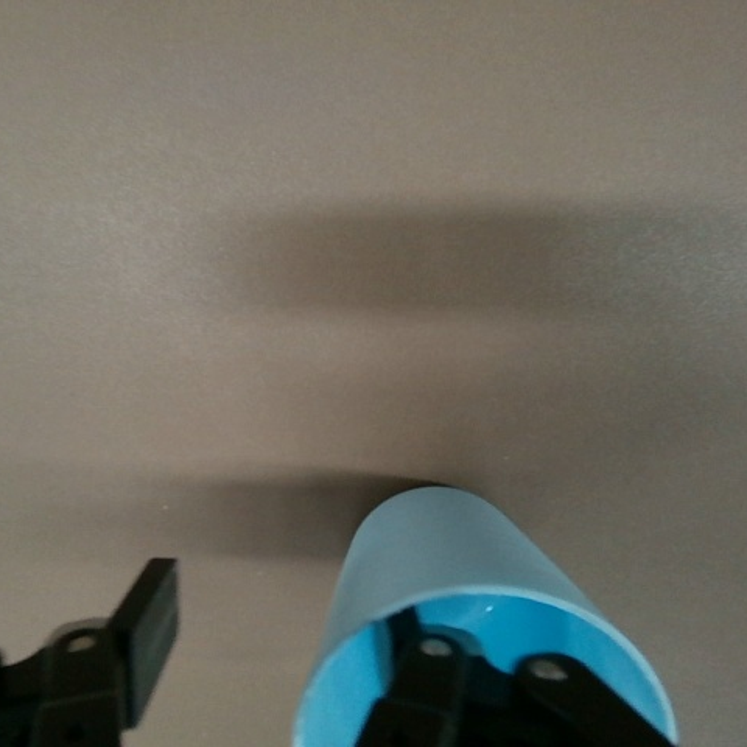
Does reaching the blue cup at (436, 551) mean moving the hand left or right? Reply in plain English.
To reach the blue cup at (436, 551), the hand has to go right.
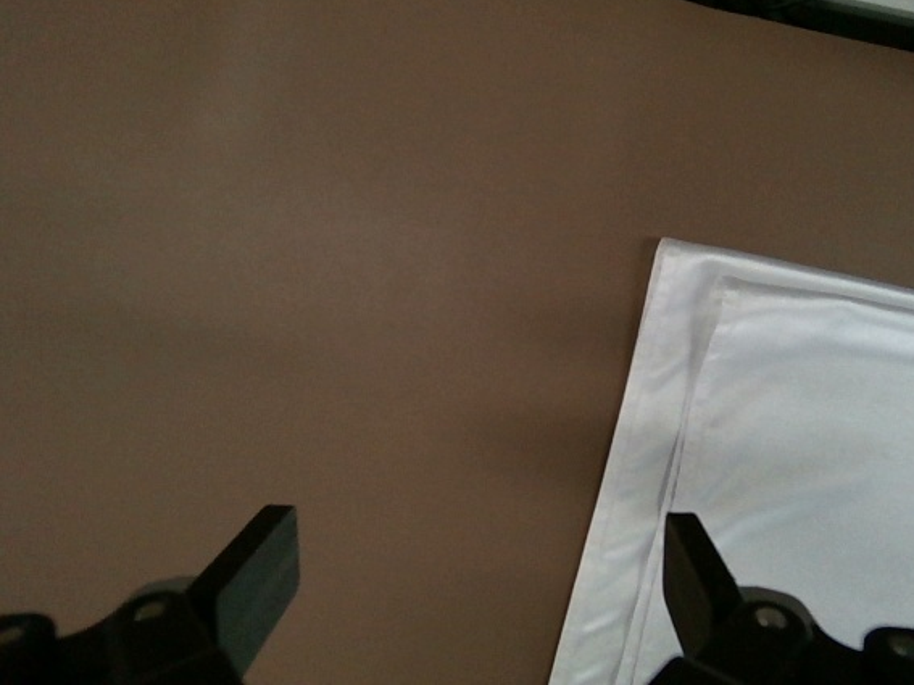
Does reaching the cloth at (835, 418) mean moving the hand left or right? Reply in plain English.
To reach the cloth at (835, 418), the hand has to go right.
